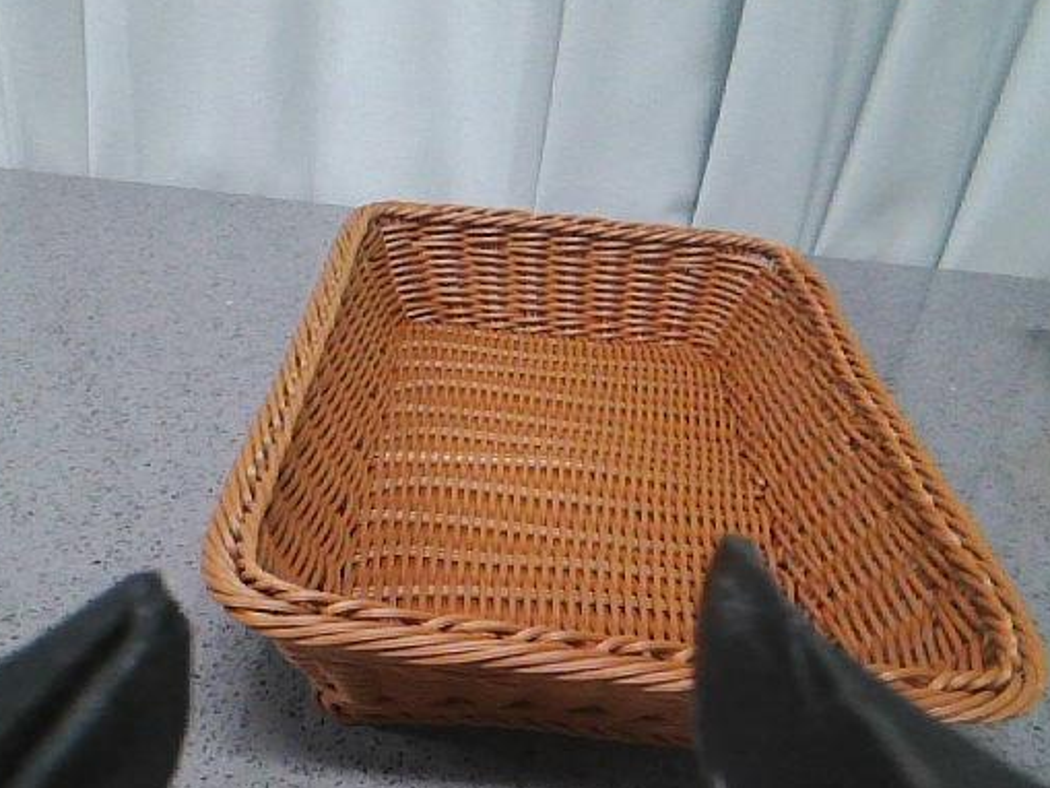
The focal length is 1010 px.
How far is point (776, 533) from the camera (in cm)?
41.1
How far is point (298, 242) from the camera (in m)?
0.660
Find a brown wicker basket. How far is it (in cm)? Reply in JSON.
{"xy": [520, 419], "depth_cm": 47.2}
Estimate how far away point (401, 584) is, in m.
0.366
